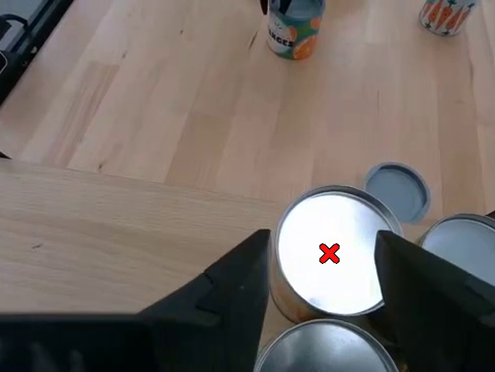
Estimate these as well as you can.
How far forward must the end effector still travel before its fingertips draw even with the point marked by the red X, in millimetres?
50

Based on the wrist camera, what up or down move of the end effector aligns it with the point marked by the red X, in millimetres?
down by 36

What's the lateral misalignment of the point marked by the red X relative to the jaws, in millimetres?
right by 8

